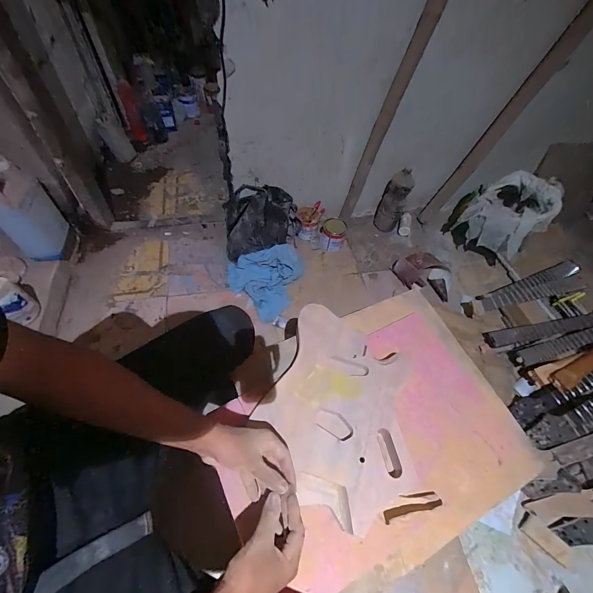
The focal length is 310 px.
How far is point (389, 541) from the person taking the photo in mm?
513

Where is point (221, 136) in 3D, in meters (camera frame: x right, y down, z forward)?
(-0.291, -0.626, 1.212)

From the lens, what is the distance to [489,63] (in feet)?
3.44

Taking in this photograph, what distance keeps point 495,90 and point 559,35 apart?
19.7 cm

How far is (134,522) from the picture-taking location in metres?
0.39

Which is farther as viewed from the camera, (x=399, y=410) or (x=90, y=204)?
(x=90, y=204)

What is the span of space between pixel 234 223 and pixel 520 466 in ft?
3.46

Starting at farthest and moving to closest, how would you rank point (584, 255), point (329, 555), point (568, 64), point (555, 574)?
point (584, 255) > point (568, 64) > point (555, 574) > point (329, 555)

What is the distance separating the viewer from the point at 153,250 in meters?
1.30

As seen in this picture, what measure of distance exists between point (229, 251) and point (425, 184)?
3.150 ft

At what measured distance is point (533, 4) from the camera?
2.985 feet

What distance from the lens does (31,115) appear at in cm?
91.8

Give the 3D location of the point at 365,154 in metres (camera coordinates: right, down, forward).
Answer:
(0.265, -0.546, 1.195)

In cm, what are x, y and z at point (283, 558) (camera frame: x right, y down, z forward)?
(-1.7, 33.1, 39.2)

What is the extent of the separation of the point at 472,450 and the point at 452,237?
3.578 feet

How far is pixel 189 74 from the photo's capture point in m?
1.78

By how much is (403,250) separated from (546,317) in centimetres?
61.1

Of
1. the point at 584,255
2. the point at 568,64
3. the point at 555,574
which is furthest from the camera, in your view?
the point at 584,255

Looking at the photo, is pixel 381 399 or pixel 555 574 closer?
pixel 381 399

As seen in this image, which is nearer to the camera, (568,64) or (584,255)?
(568,64)

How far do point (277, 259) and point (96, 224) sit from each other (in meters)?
0.77

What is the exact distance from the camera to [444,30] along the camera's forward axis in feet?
3.02

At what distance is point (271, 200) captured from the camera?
44.25 inches
